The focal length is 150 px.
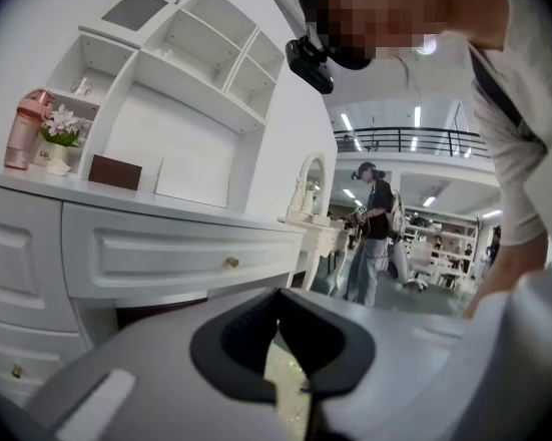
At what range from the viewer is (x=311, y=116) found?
149.0 centimetres

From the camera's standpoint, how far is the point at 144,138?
1.710 feet

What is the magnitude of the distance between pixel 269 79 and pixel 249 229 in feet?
3.136

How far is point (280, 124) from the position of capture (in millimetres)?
1153

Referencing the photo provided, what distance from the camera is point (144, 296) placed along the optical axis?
197 mm

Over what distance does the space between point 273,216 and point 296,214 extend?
230 mm

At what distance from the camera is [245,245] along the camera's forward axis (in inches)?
14.09

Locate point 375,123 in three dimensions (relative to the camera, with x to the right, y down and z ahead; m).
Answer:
(3.293, -3.168, 3.927)

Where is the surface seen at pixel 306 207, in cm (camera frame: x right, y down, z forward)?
(31.2, -12.9, 154.4)

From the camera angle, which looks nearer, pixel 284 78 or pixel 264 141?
pixel 264 141

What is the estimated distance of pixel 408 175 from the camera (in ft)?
9.872

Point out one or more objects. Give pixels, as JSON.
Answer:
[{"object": "seat", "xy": [286, 393]}]

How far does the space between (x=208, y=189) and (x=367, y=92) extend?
5686 mm

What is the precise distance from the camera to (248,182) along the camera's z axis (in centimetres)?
79.4

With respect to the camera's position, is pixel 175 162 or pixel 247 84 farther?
pixel 247 84

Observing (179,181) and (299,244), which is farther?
(179,181)

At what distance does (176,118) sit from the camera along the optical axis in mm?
605

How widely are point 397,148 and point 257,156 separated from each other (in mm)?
4570
